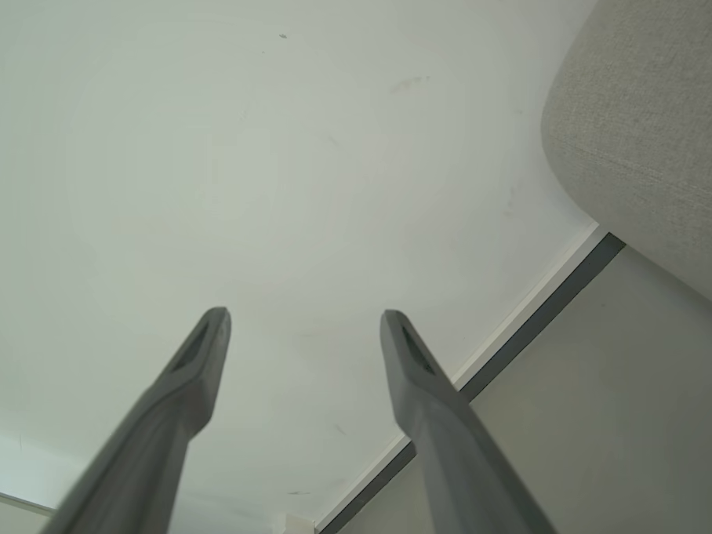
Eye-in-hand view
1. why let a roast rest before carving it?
Resting helps the meat hold onto its juices, so less runs out when you slice it.
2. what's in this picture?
A gripper's two grey fingers in front of a scuffed white surface, with a grey fabric-covered object in the upper right corner.
3. The spot at pixel (688, 117) is how far from the camera? No need to be exact.
The depth is 0.25 m.
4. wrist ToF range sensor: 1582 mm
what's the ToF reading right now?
1582 mm
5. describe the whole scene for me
The view is tilted, with a mostly bare, pale surface carrying a few faint scuff marks. A white strip and a dark band run diagonally along its edge, with a plain grey area beyond. Two grey gripper fingers reach in from the bottom, and a rounded piece covered in woven grey fabric sits at the upper right.
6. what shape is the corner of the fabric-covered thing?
Rounded, softly curved
